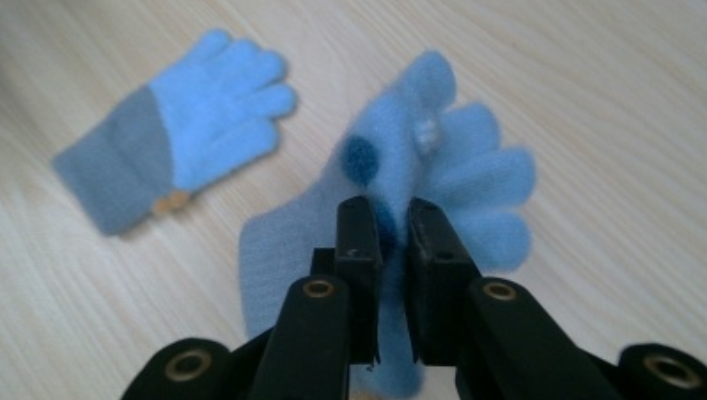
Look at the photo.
Input: How far back from the lens is point [670, 271]? Measure in mm. Leave out the unit.
Output: 219
Input: So how far away from us is the held glove at [450, 174] in this picture? Measure in mm. Leave out the unit.
Output: 110
Input: Quick one: depth of point [468, 69]? Measure in mm. Leave out the unit.
Output: 245
Input: What distance is point [78, 107] from the camera at? Measure in mm. Leave out the unit.
Output: 225
Input: What's the depth to point [585, 342]? Measure in mm. Leave out the unit.
Output: 206
Input: How far away does point [442, 351] sit from the point where this was shot? Measure in mm. Leave out the unit.
Output: 69
Input: Could you work out the distance between point [78, 107] and the held glove at [450, 174]? Measure in mm. Leave out the unit.
Output: 229
Input: camera to point [640, 266] distance pls
Measure in mm. Leave out the unit.
Output: 218
